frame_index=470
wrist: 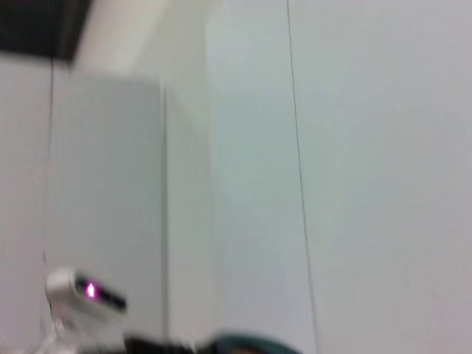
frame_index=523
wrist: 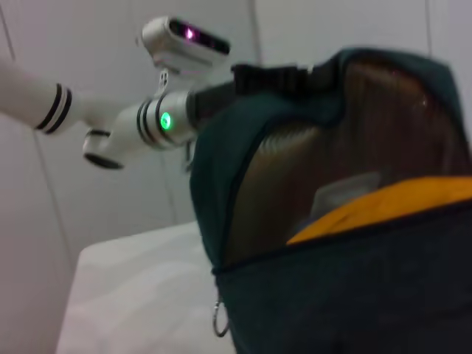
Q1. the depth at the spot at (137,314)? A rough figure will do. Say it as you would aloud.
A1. Fifty centimetres

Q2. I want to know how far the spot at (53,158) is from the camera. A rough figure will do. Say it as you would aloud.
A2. One hundred twenty-six centimetres

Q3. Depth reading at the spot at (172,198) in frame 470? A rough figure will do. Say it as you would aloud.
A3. One hundred twenty-nine centimetres

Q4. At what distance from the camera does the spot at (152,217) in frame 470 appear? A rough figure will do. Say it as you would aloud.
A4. One hundred thirty-six centimetres

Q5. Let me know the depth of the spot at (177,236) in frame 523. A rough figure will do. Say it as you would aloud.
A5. Seventy-three centimetres

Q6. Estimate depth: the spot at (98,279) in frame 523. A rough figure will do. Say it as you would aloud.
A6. Sixty centimetres

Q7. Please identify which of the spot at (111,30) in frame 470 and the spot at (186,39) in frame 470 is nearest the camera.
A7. The spot at (186,39) in frame 470

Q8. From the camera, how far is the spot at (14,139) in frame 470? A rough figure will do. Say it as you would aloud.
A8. One hundred twenty-seven centimetres

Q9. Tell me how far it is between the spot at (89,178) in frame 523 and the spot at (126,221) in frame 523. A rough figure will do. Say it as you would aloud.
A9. Seventeen centimetres

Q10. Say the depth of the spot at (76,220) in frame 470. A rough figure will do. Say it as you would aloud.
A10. One hundred twenty-eight centimetres

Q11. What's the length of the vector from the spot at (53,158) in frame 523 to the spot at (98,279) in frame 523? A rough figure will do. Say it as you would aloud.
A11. Seventy-six centimetres

